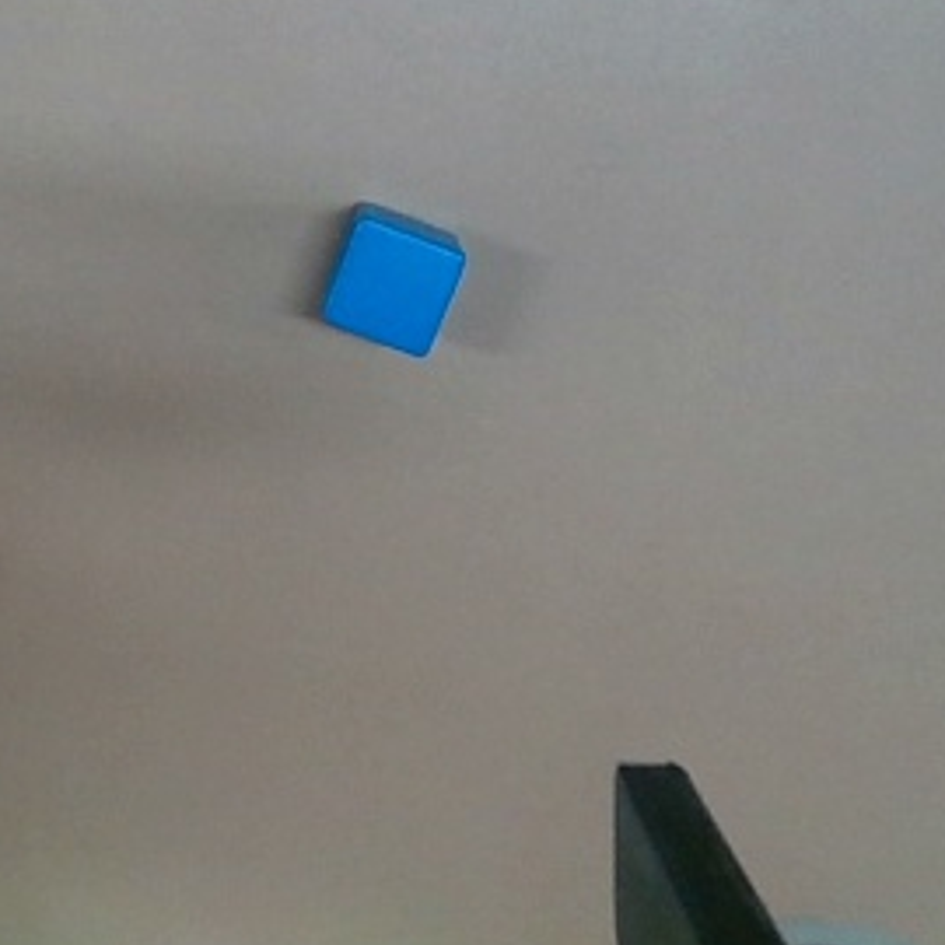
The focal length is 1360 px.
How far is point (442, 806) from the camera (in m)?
0.689
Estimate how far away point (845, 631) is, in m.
0.661
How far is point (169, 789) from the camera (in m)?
0.693
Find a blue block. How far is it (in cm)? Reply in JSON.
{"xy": [393, 281], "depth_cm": 58.2}
